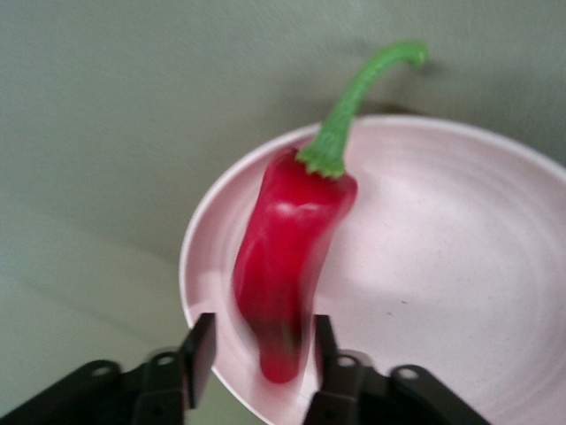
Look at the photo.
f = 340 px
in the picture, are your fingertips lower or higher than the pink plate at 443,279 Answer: The fingertips are lower in the picture.
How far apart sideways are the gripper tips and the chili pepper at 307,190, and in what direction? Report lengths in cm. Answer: 1.8 centimeters to the right, more or less.
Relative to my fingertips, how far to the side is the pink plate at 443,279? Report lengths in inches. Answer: About 3.3 inches to the right.
